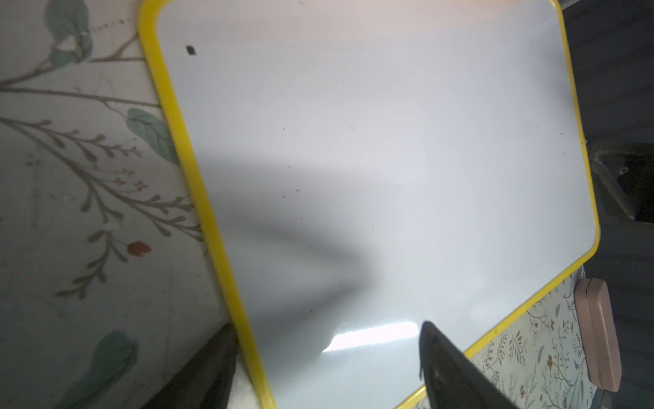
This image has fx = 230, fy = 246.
**Quick check: how far is the surface at <180, 215> from the surface at <407, 93>? Answer in cm.**
That's roughly 12.8 cm.

**closer one? the surface at <62, 330> / the surface at <407, 93>**
The nearer one is the surface at <62, 330>.

**what's the gap in depth from the surface at <234, 331> to the surface at <392, 240>
Answer in cm.**
It's 3.3 cm deeper.

**Hey, which is nearer the camera, the surface at <180, 215> or the surface at <486, 133>?**
The surface at <180, 215> is the nearer one.

**How far into the scene is the surface at <213, 292>, counting from the camera? Answer in cm.**
9.5 cm, roughly.

